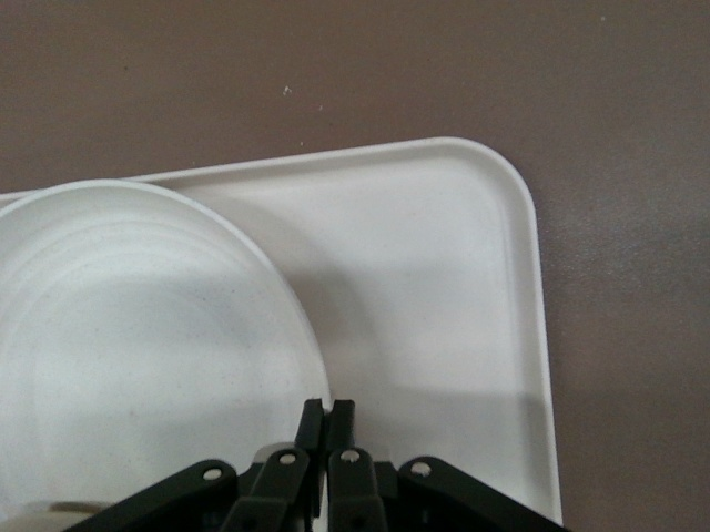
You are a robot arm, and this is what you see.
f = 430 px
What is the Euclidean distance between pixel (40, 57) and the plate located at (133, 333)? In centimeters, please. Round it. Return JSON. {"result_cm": 15}
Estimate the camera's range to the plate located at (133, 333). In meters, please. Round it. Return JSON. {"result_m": 0.19}
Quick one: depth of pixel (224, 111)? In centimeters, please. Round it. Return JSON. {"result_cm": 19}
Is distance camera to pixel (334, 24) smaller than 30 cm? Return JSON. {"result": true}
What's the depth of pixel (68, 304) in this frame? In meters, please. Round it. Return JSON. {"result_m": 0.19}
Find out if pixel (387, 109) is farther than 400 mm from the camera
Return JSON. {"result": false}
